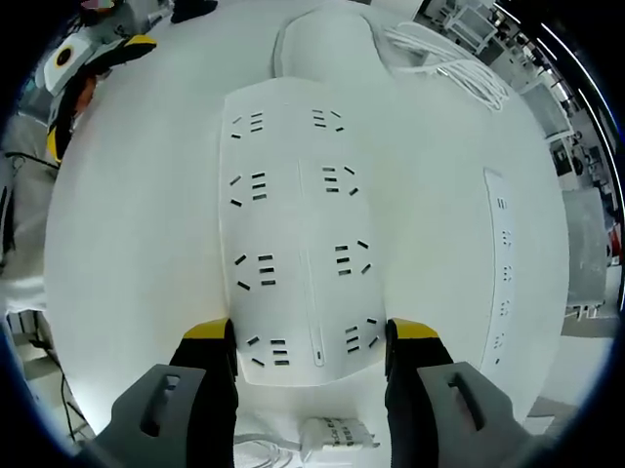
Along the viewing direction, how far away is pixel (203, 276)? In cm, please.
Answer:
It's about 12.5 cm away.
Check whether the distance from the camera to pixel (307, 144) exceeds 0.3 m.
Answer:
No.
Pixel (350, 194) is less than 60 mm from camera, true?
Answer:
No.
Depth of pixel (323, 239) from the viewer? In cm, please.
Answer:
About 10.9 cm from the camera.
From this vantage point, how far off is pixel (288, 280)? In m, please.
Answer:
Roughly 0.103 m from the viewpoint.
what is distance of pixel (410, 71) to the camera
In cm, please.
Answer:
Somewhere near 18.5 cm.
